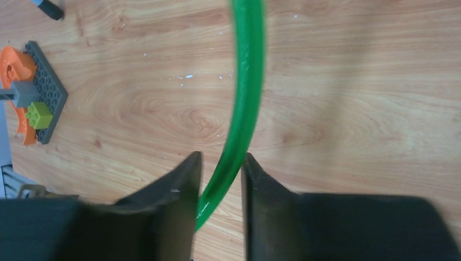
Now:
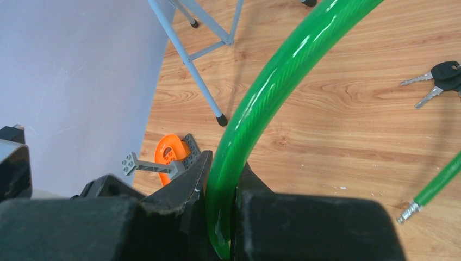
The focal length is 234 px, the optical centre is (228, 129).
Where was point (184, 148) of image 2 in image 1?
[22, 62]
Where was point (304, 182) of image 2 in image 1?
[149, 79]
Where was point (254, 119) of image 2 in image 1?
moved
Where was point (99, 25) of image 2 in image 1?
out of view
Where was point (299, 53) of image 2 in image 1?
moved
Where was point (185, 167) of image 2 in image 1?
[36, 88]
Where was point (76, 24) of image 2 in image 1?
out of view
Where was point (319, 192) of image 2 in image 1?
[165, 89]
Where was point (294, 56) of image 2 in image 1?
moved
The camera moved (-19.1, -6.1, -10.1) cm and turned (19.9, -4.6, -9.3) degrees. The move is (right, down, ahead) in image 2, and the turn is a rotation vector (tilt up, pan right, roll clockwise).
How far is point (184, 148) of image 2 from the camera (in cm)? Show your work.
In image 1: (22, 62)
Lens distortion: small
Without the rotation = (22, 62) rotated by (-19.9, 4.6, 9.3) degrees = (69, 119)
Disparity in x = 69 - 184 = -115 px
Pixels from centre = 69 - 228 = -159 px
Depth = (focal length * move right - pixels from centre * move ahead) / disparity = (234 * (-19.1) - (-159) * (-10.1)) / (-115) = (-4469.4 - 1605.9) / (-115) = -6075.3 / (-115) = 52.8 cm
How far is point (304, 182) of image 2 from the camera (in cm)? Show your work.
In image 1: (149, 79)
Lens distortion: small
Without the rotation = (149, 79) rotated by (-19.9, 4.6, 9.3) degrees = (173, 151)
Disparity in x = 173 - 304 = -131 px
Pixels from centre = 173 - 228 = -55 px
Depth = (focal length * move right - pixels from centre * move ahead) / disparity = (234 * (-19.1) - (-55) * (-10.1)) / (-131) = (-4469.4 - 555.5) / (-131) = -5024.9 / (-131) = 38.4 cm
